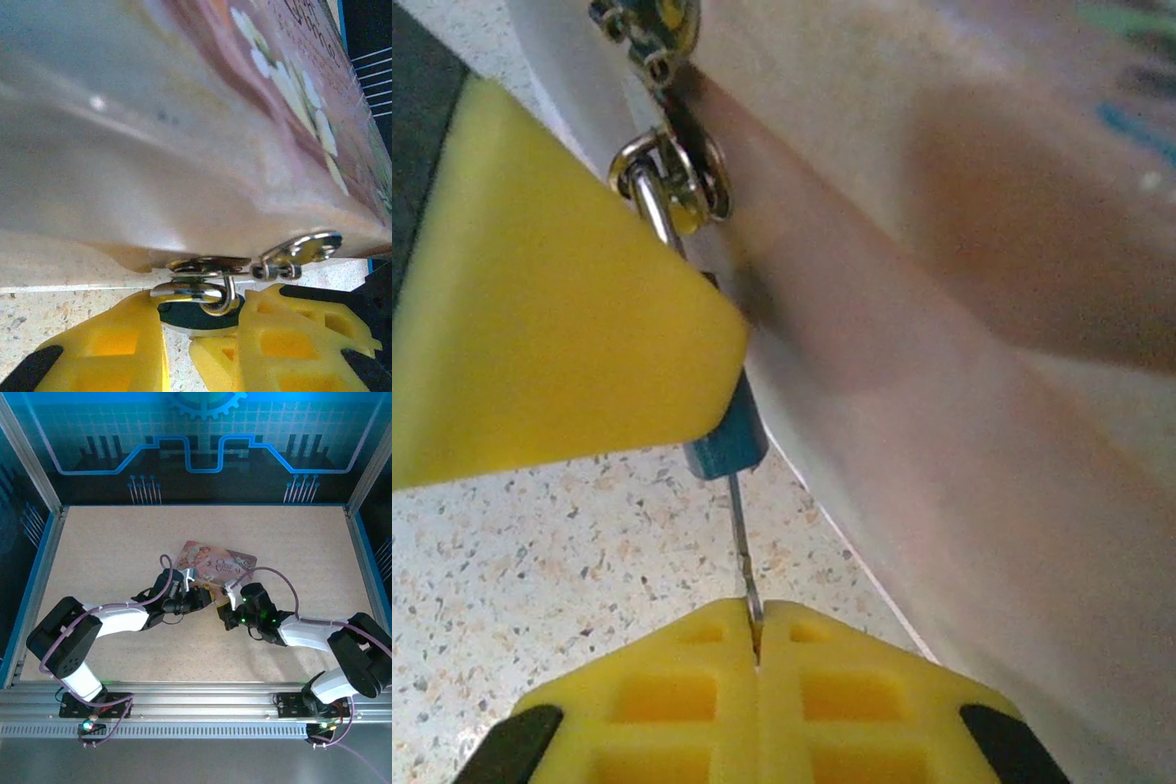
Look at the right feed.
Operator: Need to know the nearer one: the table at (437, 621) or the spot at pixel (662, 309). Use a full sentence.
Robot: When the table at (437, 621) and the spot at pixel (662, 309) are compared by distance to the camera, the closer is the spot at pixel (662, 309).
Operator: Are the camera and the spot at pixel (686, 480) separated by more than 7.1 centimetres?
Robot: Yes
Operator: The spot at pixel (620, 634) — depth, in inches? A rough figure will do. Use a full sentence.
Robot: The spot at pixel (620, 634) has a depth from the camera of 6 inches.
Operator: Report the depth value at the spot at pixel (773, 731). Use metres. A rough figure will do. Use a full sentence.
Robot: In camera coordinates, the spot at pixel (773, 731) has a depth of 0.06 metres.
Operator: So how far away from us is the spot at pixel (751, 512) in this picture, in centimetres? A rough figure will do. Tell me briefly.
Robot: The depth of the spot at pixel (751, 512) is 16 centimetres.
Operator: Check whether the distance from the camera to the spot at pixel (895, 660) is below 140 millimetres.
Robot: Yes
